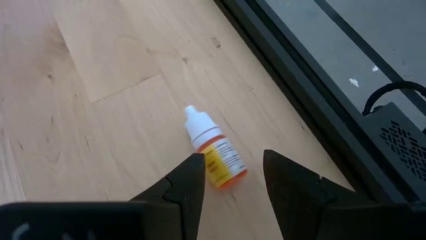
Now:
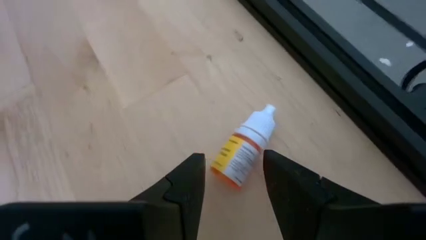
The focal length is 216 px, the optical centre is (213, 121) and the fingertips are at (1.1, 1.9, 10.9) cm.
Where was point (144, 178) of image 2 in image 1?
[107, 179]
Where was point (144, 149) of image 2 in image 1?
[110, 147]
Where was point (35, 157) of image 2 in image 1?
out of view
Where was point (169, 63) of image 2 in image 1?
[143, 60]
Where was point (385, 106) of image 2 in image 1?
[343, 126]
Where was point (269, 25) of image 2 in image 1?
[247, 35]
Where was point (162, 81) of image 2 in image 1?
[133, 78]
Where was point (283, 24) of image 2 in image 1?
[259, 36]
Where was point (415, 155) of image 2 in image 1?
[365, 173]
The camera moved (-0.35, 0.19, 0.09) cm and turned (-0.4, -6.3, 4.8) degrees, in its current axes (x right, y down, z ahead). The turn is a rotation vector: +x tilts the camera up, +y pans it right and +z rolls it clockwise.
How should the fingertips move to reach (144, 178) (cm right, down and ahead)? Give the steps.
In image 1: (107, 179)
Lens distortion: small
Corrected for the turn = (107, 179) rotated by (0.4, 6.3, -4.8) degrees = (140, 182)
Shift in x = 140 − 144 = -4 px, too small to triangulate
Depth by eye ≈ 11.9 cm
Right of the camera = (x − centre x) × depth ÷ focal length = (144 − 213) × 11.9 ÷ 216 = -3.8 cm
Down from the camera = (y − centre y) × depth ÷ focal length = (178 − 121) × 11.9 ÷ 216 = 3.1 cm
Offset = (right, down, depth) − fingertips = (-3.8, 3.1, 11.9) − (1.1, 1.9, 10.9) = (-4.9, 1.2, 1.0) cm
If I closed now, would that point be between the fingertips? maybe
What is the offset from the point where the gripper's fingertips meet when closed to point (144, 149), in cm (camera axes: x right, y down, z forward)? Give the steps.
In image 1: (110, 147)
Lens distortion: small
Corrected for the turn = (110, 147) rotated by (0.4, 6.3, -4.8) degrees = (140, 152)
Shift in x = 140 − 144 = -4 px, too small to triangulate
Depth by eye ≈ 12.5 cm
Right of the camera = (x − centre x) × depth ÷ focal length = (144 − 213) × 12.5 ÷ 216 = -4.0 cm
Down from the camera = (y − centre y) × depth ÷ focal length = (149 − 121) × 12.5 ÷ 216 = 1.6 cm
Offset = (right, down, depth) − fingertips = (-4.0, 1.6, 12.5) − (1.1, 1.9, 10.9) = (-5.1, -0.3, 1.6) cm
If I closed now, would that point be between the fingertips? no
